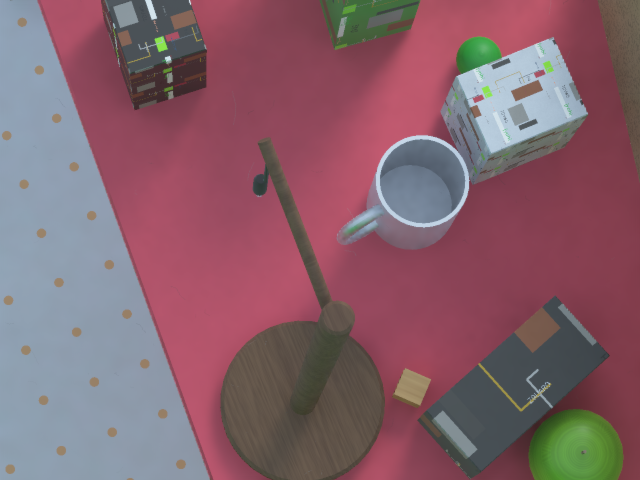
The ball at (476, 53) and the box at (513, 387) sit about 0.27 m from each other.
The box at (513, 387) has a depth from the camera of 1.79 m.
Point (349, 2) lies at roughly 1.77 m from the camera.
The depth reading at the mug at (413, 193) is 1.88 m.
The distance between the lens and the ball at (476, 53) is 1.87 m.
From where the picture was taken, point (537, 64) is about 1.79 m away.
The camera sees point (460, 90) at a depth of 1.79 m.
